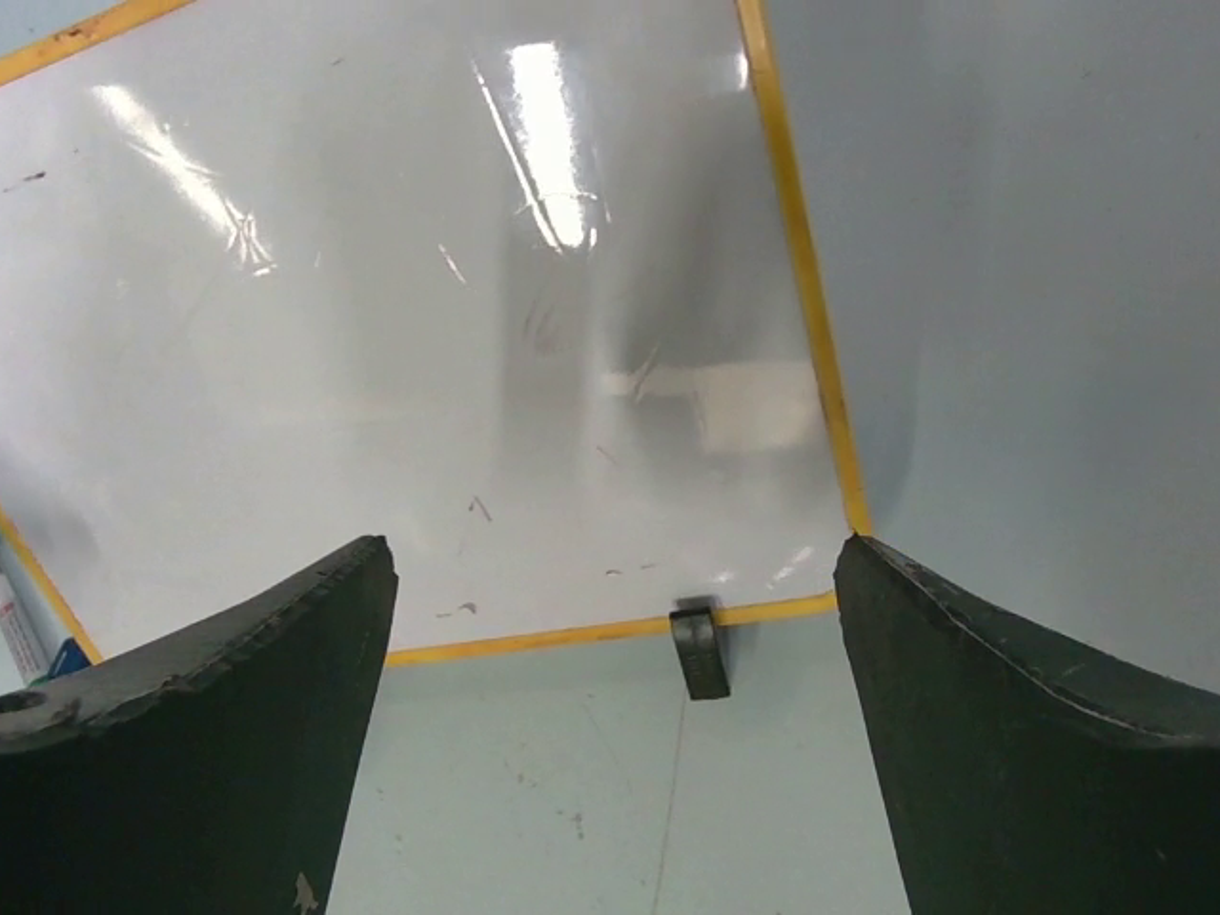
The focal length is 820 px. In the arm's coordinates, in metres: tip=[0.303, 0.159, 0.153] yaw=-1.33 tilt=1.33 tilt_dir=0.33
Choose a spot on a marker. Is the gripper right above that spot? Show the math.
Marker: pixel (20, 624)
Spot straight below the gripper: (760, 677)
Error right in the image ≈ -0.344 m
Error up in the image ≈ 0.039 m
Image right, in the arm's axes = (cos(yaw), sin(yaw)) = (cos(-1.33), sin(-1.33)) = (0.238, -0.971)
Image up, in the arm's axes = (-sin(yaw), cos(yaw)) = (0.971, 0.238)
Move = error right * image right + error up * image up = -0.344 * (0.238, -0.971) + 0.039 * (0.971, 0.238) = (-0.044, 0.343) m
Target = tip + move = (0.303, 0.159) + (-0.044, 0.343) = (0.259, 0.502) m
Distance to move = sqrt((-0.044)^2 + 0.343^2) = 0.346 m
Lined up (within 0.02 m)? 0.346 >= 0.02, so no
